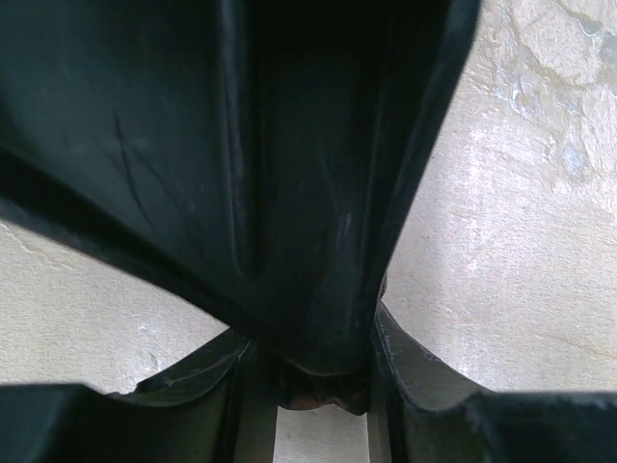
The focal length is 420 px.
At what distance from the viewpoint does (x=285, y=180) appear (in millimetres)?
70

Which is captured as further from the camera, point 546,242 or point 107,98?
point 546,242

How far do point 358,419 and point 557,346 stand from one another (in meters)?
0.08

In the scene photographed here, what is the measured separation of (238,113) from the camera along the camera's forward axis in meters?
0.06

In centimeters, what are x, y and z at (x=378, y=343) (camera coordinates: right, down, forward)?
(1.6, 2.6, 9.6)

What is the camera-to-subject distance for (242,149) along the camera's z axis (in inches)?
2.56

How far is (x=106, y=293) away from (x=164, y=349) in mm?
30

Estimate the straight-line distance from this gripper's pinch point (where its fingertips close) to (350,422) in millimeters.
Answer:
50

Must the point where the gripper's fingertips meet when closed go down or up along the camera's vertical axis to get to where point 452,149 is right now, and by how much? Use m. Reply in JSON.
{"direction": "up", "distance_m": 0.056}

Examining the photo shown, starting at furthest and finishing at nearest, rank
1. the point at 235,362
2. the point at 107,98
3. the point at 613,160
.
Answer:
the point at 613,160 > the point at 235,362 > the point at 107,98

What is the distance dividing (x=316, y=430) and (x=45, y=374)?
103mm

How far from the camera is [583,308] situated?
154mm

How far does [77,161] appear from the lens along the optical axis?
0.210ft

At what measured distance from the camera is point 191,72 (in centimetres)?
6.0

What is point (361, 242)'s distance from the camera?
7.7 centimetres

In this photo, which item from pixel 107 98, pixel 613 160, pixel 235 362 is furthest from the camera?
pixel 613 160

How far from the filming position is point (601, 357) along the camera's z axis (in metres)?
0.15

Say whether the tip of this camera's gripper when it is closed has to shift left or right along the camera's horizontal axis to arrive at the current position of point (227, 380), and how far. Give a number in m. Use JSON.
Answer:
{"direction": "left", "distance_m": 0.021}

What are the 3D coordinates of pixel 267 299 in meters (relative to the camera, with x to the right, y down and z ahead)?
(-0.008, 0.013, 0.083)

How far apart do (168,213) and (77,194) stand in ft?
0.04

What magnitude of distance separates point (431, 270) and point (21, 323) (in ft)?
0.51

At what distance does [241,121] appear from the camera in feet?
0.21

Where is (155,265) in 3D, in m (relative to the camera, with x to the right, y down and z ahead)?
(-0.025, 0.006, 0.071)

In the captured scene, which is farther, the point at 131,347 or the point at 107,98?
the point at 131,347

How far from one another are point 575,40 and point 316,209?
0.15 m

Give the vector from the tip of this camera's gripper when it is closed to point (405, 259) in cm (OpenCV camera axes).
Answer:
(3.1, -1.4, 0.9)

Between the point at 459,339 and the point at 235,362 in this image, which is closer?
the point at 235,362
